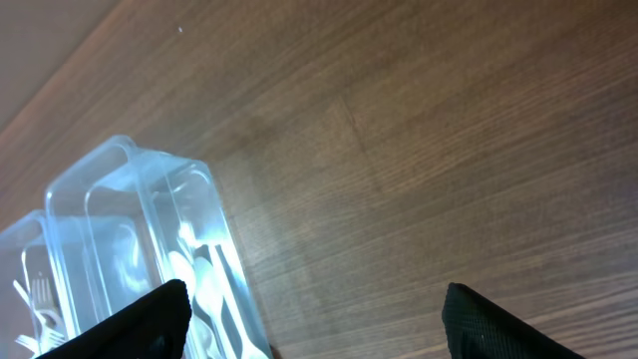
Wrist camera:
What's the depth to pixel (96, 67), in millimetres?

436mm

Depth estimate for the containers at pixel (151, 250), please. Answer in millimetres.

379mm

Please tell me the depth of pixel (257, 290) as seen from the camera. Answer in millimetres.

319mm

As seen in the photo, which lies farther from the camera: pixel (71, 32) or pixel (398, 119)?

pixel (71, 32)

